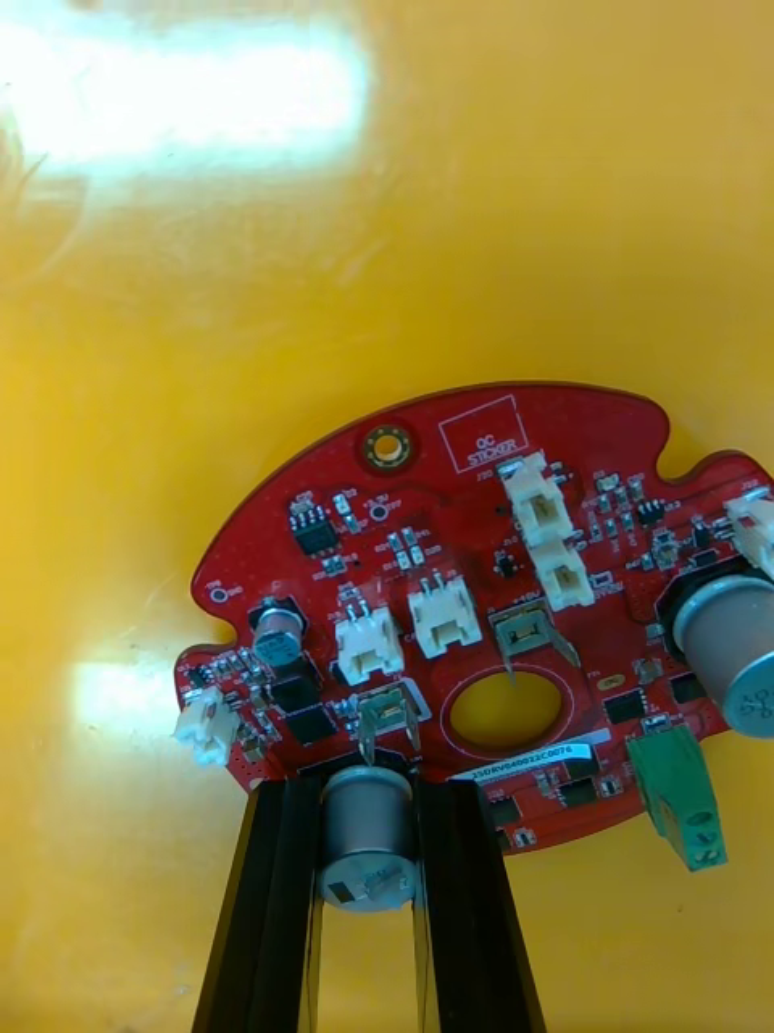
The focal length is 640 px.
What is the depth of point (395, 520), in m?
0.085
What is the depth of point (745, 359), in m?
0.087
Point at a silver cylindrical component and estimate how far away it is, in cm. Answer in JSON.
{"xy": [368, 830], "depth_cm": 9.0}
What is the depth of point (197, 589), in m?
0.090
